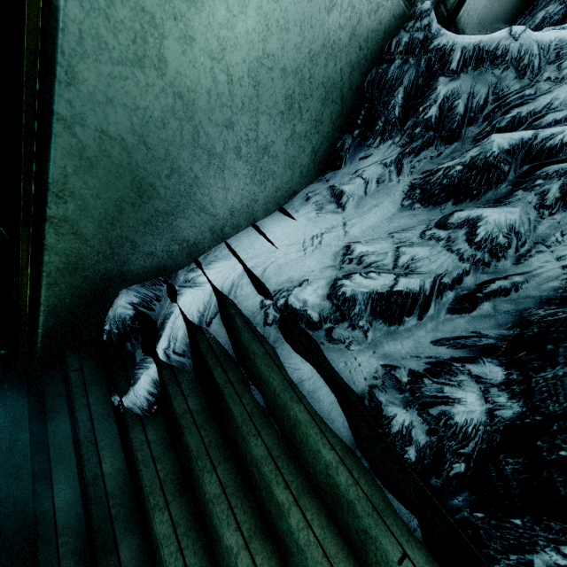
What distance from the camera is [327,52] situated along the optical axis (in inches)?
54.9

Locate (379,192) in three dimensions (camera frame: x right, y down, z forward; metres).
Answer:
(0.52, -0.49, 1.53)

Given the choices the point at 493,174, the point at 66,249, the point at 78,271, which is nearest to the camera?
the point at 493,174

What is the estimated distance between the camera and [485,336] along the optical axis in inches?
39.2

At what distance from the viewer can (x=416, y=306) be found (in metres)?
1.14

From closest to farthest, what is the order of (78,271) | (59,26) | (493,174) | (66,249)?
1. (59,26)
2. (493,174)
3. (66,249)
4. (78,271)

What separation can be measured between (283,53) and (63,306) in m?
1.62

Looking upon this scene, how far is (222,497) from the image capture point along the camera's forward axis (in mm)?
1054

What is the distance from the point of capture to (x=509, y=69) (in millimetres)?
1320

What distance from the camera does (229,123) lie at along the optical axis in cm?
134

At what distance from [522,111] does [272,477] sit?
72.5 inches

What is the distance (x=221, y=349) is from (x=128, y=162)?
37.3 inches

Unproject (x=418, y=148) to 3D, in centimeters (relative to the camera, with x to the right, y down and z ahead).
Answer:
(70, -70, 147)

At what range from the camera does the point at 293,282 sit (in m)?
1.49

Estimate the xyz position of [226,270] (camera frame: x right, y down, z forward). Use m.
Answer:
(-0.33, -0.07, 1.64)

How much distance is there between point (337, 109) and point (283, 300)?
115 cm

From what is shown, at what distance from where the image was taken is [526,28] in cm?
133

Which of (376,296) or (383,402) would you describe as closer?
(383,402)

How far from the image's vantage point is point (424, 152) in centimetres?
145

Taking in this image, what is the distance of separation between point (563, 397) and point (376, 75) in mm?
1704

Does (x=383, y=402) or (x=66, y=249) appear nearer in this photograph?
(x=383, y=402)

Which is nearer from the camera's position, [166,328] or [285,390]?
[285,390]

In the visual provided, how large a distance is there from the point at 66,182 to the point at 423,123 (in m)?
1.67
